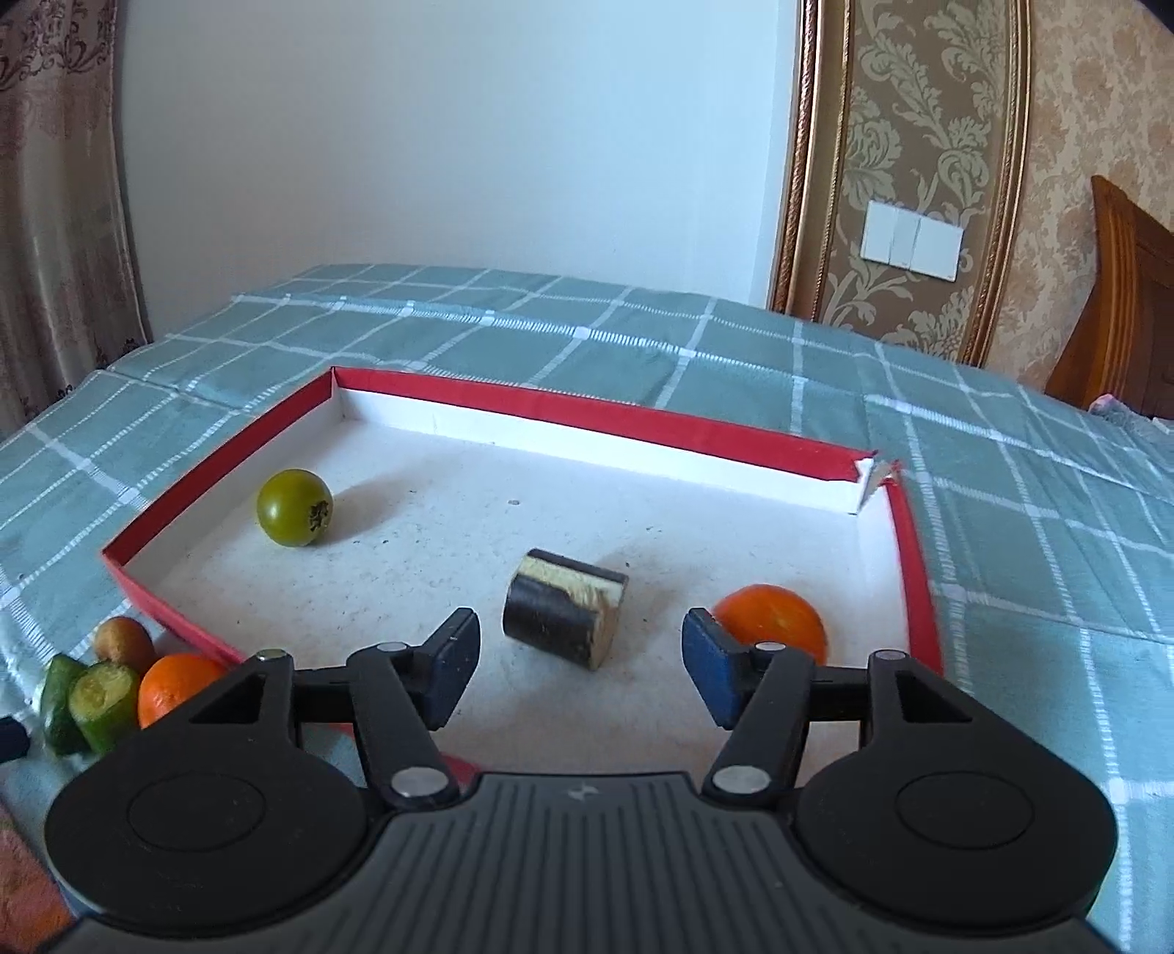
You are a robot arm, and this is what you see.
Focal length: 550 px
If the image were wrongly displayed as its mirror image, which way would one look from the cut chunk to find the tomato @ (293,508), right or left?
right
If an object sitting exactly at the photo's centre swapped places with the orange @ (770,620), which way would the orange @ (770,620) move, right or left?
left
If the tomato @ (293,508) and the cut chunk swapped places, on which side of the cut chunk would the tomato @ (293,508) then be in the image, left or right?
right
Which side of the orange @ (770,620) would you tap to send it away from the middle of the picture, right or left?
left
